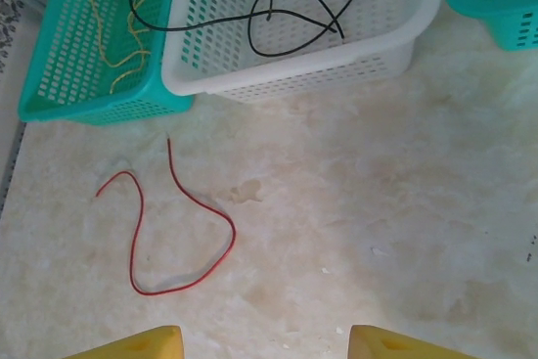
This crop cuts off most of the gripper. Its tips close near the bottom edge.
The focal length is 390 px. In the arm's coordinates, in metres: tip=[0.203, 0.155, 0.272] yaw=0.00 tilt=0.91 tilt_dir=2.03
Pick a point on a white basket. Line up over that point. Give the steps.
White basket: pixel (211, 59)
Going straight down, the gripper lands at: (425, 334)
Offset right in the image: about -0.178 m
Offset up in the image: about 0.296 m
Image right, in the arm's axes = (cos(yaw), sin(yaw)) = (cos(0.00), sin(0.00)) = (1.000, 0.000)
Image up, in the arm's axes = (-sin(yaw), cos(yaw)) = (0.000, 1.000)
Move = offset right * image right + offset up * image up = -0.178 * (1.000, 0.000) + 0.296 * (0.000, 1.000) = (-0.178, 0.296) m
Target = tip + move = (0.203, 0.155) + (-0.178, 0.296) = (0.025, 0.451) m
Distance to move = sqrt((-0.178)^2 + 0.296^2) = 0.345 m
Already lined up (within 0.02 m)? 0.345 >= 0.02, so no
